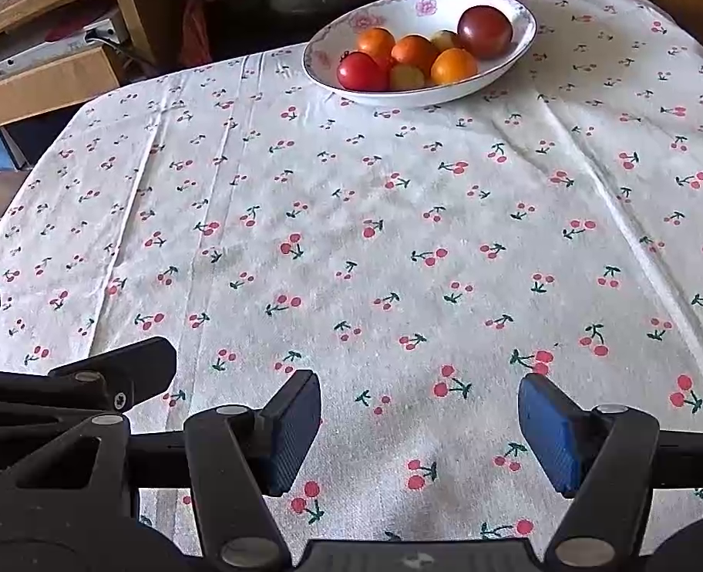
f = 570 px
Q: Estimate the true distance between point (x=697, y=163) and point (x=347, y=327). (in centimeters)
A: 22.2 centimeters.
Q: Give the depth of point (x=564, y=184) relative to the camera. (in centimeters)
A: 30.5 centimeters.
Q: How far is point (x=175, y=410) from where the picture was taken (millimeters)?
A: 263 millimeters.
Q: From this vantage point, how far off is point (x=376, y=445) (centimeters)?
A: 23.0 centimeters.
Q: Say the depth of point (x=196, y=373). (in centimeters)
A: 27.7 centimeters.
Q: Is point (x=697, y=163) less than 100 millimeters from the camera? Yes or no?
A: No.
